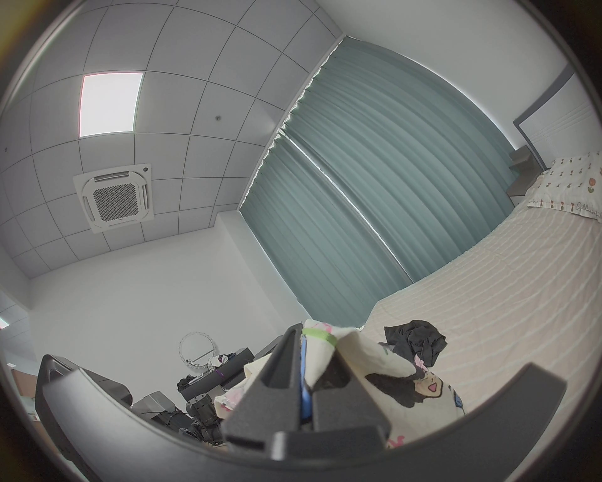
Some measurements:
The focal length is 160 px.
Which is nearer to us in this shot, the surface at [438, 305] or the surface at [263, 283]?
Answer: Pretty sure it's the surface at [438, 305].
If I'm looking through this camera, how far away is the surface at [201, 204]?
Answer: Estimated at 2.34 m.
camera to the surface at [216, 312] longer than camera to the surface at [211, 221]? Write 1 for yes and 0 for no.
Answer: 0
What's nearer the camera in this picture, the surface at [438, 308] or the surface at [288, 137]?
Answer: The surface at [438, 308].
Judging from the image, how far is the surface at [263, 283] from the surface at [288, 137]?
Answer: It's about 2.19 m.
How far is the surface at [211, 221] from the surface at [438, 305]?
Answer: The distance is about 3.39 m.
